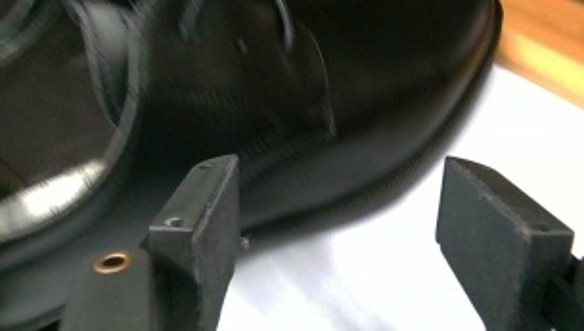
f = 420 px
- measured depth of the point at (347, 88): 0.162 m
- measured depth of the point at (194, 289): 0.070 m
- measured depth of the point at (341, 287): 0.171 m
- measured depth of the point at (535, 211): 0.073 m
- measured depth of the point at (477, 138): 0.204 m
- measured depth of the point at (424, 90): 0.177 m
